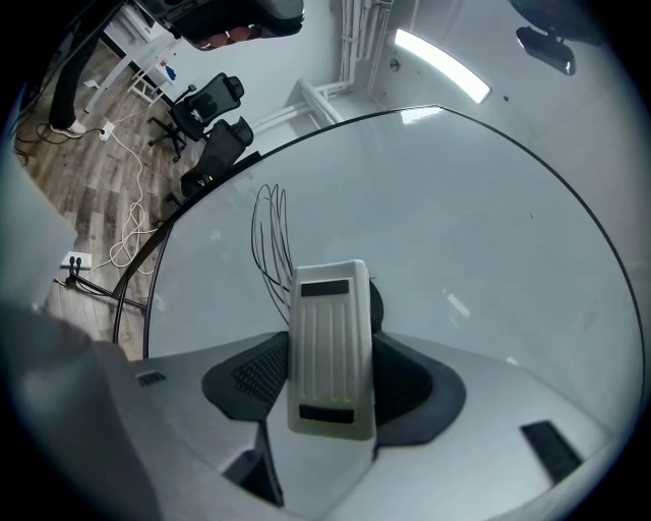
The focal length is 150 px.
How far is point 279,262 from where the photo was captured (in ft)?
0.51

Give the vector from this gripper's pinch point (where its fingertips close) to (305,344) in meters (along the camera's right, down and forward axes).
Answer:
(-0.007, -0.003, -0.023)

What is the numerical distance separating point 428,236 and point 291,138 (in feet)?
9.06

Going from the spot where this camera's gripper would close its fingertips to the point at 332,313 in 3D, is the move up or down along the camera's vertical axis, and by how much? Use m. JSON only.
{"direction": "up", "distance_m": 0.021}

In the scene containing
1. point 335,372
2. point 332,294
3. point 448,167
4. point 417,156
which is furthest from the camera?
point 417,156

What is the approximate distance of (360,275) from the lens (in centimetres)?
9.5

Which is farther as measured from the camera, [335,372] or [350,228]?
[350,228]

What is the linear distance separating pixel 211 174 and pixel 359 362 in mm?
1566

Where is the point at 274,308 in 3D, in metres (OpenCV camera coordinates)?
(-0.051, 0.045, 0.133)

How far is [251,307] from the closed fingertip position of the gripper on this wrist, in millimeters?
78

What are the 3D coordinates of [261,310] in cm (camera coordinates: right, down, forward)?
(-6.4, 4.8, 13.5)

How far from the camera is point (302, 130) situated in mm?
2016

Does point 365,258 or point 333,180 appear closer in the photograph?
point 365,258

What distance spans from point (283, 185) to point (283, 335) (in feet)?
0.72

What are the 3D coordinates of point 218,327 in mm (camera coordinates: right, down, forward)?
(-122, 73, 139)

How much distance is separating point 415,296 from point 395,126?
35.0 cm

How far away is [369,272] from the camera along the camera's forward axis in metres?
0.13

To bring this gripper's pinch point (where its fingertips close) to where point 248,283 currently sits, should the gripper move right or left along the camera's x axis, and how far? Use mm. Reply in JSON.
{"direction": "left", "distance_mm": 80}

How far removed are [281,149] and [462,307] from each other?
0.43 m

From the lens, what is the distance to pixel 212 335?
13.6cm

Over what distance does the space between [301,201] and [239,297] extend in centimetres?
13.8

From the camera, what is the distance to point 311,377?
0.07 m

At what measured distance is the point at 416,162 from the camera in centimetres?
18.0

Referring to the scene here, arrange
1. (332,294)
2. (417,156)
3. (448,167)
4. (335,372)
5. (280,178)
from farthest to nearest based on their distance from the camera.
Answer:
1. (280,178)
2. (417,156)
3. (448,167)
4. (332,294)
5. (335,372)

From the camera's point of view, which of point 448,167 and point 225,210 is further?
point 225,210

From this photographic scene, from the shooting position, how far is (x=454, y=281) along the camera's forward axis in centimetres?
10.4

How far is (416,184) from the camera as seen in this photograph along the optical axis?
6.30 inches
